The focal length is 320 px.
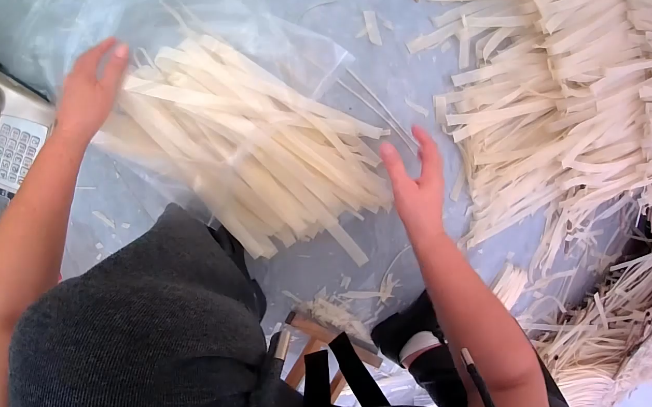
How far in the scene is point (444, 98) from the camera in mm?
467

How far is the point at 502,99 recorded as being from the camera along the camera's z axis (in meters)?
0.461

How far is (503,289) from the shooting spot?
2.153 ft

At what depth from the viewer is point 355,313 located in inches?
24.05

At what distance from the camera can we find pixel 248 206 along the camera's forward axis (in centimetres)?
39.7

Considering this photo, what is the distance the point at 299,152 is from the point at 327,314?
347 mm

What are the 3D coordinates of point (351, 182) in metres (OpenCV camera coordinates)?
(0.034, -0.027, 0.421)

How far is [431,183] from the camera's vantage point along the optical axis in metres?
0.372

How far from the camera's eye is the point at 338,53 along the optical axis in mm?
357

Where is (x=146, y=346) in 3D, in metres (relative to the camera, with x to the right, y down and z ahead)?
(-0.079, 0.065, 0.116)

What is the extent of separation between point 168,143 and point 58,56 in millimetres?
262

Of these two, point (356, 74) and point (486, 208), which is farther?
point (486, 208)

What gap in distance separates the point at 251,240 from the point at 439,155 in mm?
271

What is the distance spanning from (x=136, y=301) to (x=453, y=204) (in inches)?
20.99

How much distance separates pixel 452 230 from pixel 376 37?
366mm

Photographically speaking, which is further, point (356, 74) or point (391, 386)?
point (391, 386)

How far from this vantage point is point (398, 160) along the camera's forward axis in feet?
1.225

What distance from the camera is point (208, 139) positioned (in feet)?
1.187

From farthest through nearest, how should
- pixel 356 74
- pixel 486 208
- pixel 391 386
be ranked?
pixel 391 386 > pixel 486 208 > pixel 356 74

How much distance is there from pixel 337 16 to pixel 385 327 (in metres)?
0.604

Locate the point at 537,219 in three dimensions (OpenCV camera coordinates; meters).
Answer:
(0.489, 0.034, 0.613)

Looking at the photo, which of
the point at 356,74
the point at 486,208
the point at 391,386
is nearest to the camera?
the point at 356,74
